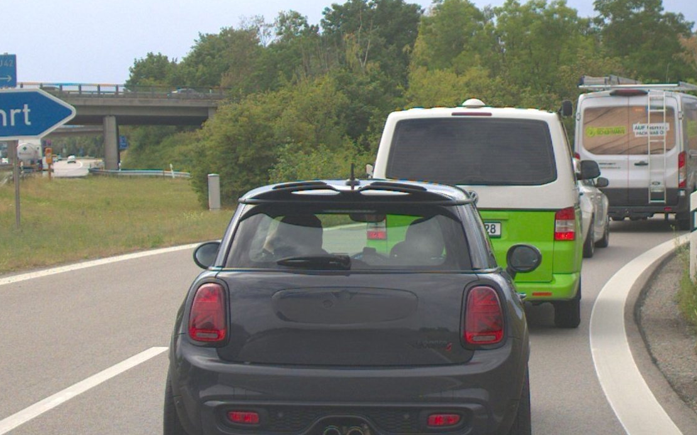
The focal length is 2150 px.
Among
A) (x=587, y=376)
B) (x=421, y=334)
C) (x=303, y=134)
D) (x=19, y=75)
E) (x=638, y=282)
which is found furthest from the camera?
(x=303, y=134)

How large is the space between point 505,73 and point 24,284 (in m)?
54.5

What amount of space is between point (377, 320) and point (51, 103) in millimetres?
31889

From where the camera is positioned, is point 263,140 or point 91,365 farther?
point 263,140

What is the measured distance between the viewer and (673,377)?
49.2 ft

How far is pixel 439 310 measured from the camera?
971 cm

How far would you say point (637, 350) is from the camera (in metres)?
16.9

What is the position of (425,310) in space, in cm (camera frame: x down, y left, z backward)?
(42, -35, -974)

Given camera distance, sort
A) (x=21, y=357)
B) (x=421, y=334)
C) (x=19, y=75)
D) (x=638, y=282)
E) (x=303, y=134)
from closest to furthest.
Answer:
(x=421, y=334), (x=21, y=357), (x=638, y=282), (x=19, y=75), (x=303, y=134)

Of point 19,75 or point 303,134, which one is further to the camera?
point 303,134

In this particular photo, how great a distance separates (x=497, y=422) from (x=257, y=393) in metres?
1.09

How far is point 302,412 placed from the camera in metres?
9.72

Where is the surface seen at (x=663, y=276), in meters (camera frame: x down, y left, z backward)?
(0.70, -3.76, -25.73)

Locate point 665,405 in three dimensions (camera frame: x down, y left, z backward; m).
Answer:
(1.16, -1.97, -13.37)

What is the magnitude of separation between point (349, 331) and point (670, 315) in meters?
11.7

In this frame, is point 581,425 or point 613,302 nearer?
point 581,425

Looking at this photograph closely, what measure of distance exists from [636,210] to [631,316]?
55.8ft

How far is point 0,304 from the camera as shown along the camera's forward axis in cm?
2138

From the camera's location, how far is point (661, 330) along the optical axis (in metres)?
19.3

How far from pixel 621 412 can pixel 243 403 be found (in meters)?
3.83

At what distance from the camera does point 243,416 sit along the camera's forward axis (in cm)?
976

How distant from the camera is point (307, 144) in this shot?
6886 centimetres

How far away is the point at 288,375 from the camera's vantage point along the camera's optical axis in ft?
32.1
